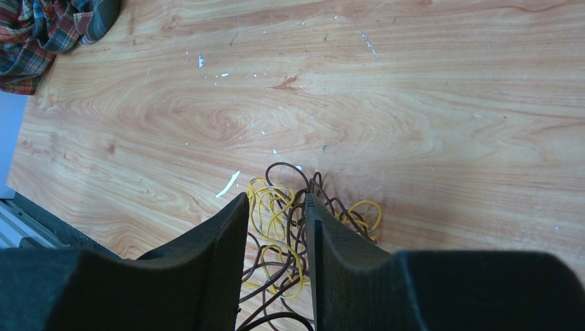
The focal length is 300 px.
How far does point (431, 182) lie from the point of view of this shot? (Unit: cm) Leave out the unit.
Answer:
17.7
Any idea how far point (14, 117) is from point (348, 113)? (Unit: cm) Leave out the unit.
Answer:
67.0
How far into the scene is point (268, 49), counting from the camera? (Unit: cm) Leave out the unit.
Answer:
25.9
How far does point (348, 113) lie from the point of view of this shot? (Unit: cm) Leave out the unit.
Answer:
21.2
